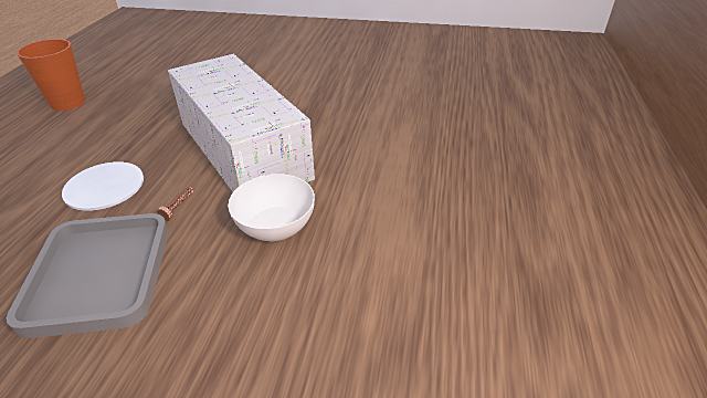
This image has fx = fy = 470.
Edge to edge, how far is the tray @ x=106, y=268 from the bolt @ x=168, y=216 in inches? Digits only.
0.3
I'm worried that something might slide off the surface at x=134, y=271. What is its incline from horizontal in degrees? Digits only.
0
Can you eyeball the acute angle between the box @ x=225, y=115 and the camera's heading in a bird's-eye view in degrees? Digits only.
33
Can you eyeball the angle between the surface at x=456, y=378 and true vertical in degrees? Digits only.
90
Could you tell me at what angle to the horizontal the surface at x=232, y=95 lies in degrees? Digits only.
0
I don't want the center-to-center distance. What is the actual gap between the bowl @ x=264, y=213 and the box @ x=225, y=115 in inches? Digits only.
0.2
